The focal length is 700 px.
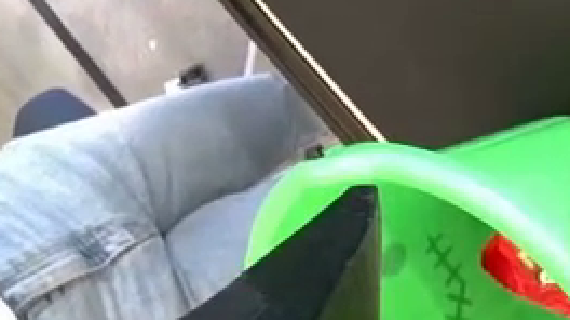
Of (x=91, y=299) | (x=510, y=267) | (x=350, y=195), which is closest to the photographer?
(x=350, y=195)

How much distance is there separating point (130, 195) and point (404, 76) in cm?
53.2

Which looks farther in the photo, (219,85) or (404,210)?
(219,85)

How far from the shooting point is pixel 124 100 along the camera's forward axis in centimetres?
213.0

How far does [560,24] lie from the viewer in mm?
271

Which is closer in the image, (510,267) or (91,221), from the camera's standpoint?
(510,267)

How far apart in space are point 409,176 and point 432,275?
0.15 meters

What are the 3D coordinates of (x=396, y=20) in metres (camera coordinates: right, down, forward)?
(0.054, -0.067, 0.331)

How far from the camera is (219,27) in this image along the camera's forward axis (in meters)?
1.69

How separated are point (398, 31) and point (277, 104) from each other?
2.269ft

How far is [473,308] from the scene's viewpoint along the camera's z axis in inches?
12.56

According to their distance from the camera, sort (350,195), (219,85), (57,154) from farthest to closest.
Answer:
(219,85)
(57,154)
(350,195)

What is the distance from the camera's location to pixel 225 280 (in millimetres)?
801

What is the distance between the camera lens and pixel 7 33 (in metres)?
2.44

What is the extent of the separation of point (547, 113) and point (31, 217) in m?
0.59

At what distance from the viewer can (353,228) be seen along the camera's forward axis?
86 mm

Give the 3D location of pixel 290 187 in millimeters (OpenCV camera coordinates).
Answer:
(3, 8, 221)

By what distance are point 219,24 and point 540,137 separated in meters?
1.51

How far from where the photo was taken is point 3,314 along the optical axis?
26.80 inches

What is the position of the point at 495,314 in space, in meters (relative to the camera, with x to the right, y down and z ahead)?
(0.098, 0.072, 0.319)

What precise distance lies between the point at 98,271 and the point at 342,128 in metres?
0.44

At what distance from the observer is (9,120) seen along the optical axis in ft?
8.90
